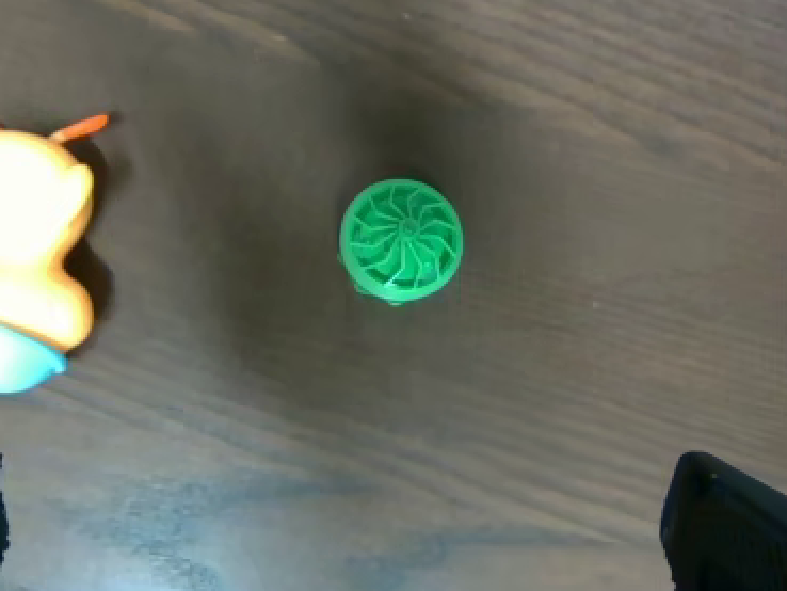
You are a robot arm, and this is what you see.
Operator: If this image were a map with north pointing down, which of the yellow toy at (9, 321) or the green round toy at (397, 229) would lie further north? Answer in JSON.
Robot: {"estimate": "the yellow toy"}
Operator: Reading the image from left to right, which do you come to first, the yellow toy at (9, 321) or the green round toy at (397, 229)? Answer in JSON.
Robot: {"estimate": "the yellow toy"}
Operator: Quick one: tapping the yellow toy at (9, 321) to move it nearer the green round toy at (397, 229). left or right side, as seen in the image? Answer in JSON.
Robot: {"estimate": "left"}
